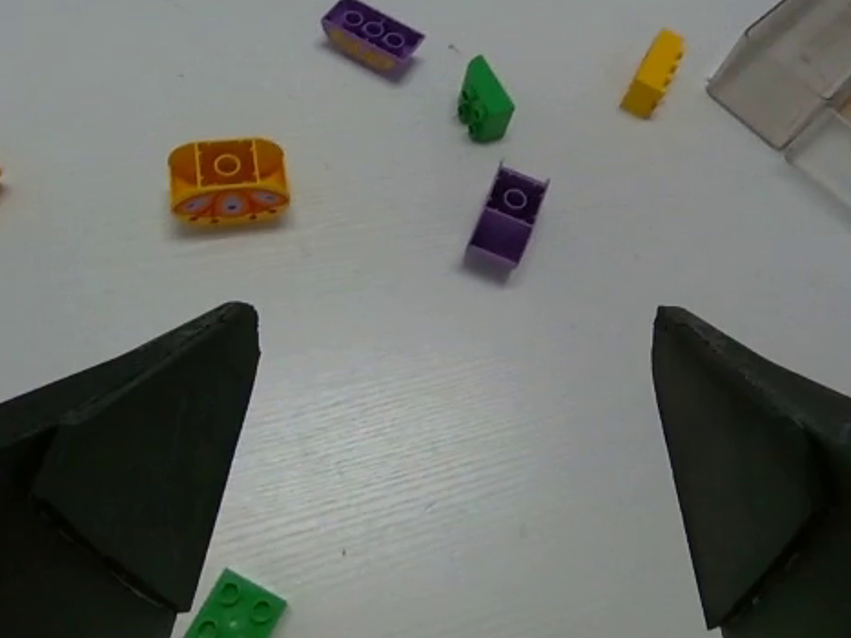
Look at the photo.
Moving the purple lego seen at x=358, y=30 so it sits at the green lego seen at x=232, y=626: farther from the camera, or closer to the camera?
Closer

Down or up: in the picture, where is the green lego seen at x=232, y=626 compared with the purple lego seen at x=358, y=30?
Down

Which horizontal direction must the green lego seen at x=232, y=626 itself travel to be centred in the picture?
Right

